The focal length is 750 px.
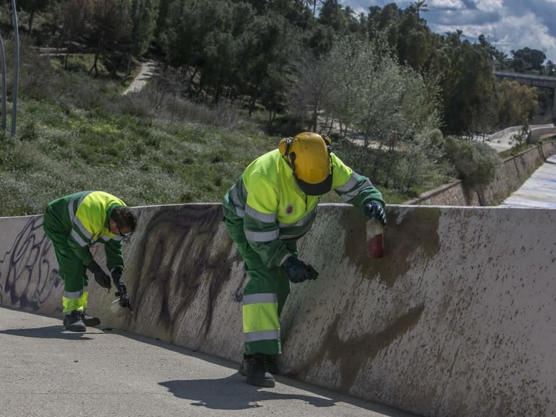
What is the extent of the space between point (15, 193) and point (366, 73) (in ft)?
85.8

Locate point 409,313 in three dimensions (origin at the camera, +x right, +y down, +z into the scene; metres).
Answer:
(0.75, 0.59, 4.22)

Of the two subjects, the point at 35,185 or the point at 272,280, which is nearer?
the point at 272,280

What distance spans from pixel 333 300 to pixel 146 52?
64.7m

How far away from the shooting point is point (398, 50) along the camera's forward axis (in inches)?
2733

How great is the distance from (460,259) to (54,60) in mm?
53067

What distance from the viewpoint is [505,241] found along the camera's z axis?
3.87 meters

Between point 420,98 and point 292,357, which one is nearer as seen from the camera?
point 292,357

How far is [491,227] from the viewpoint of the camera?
13.0ft

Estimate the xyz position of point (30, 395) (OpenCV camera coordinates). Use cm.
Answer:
(-122, 92, 370)

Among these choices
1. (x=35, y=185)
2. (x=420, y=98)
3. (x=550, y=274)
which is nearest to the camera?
(x=550, y=274)

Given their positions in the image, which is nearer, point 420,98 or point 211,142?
point 211,142

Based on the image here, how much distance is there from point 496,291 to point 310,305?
152 cm

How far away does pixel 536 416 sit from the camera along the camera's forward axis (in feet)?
11.2

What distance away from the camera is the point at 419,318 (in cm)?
415

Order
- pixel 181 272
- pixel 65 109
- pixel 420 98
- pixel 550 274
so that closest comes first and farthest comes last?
pixel 550 274, pixel 181 272, pixel 65 109, pixel 420 98

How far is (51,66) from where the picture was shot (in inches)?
1623

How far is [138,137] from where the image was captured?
32080 millimetres

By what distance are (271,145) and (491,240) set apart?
36.8m

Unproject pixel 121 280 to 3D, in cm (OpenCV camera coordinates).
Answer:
(-147, 67, 702)

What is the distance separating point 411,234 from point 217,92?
54141mm

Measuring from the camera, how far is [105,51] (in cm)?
6196

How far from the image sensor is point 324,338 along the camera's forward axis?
4.74 meters
